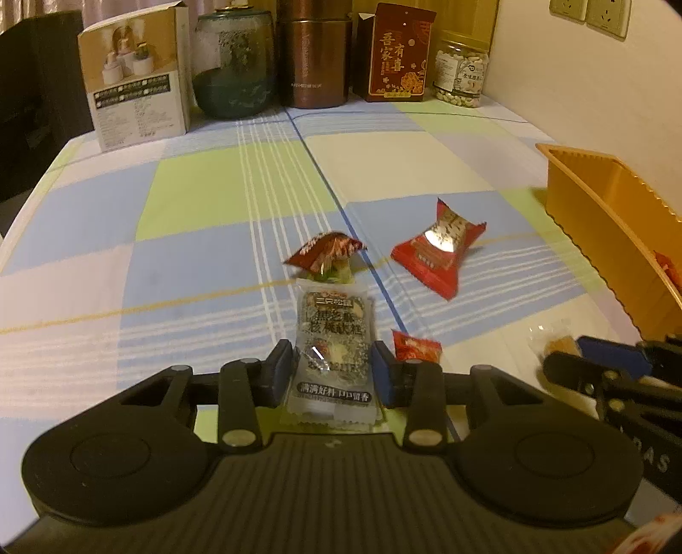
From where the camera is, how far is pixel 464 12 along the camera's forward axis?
0.438 meters

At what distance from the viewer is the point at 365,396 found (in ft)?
0.445

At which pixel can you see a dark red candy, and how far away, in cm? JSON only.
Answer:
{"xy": [326, 254], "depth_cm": 19.9}

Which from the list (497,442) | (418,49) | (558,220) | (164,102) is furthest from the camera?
(418,49)

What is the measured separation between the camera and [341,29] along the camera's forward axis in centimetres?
36.0

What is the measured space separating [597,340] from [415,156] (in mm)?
274

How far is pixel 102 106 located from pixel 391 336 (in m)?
0.431

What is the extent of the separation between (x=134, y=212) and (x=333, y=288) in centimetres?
21.0

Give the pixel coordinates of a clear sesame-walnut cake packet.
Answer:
[333,341]

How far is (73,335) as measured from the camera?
0.163 m

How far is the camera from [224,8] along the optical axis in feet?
0.987

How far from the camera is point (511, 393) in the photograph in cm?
7.7

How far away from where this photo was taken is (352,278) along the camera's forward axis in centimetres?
21.5

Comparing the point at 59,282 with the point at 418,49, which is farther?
the point at 418,49

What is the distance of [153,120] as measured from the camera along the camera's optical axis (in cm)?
33.8

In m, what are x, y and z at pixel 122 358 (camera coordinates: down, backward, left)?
(0.054, -0.159, 0.128)

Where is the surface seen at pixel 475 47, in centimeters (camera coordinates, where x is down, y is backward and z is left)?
(-38.4, -41.0, -24.8)

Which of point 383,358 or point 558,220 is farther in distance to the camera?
point 558,220

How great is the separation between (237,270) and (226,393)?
0.143 m
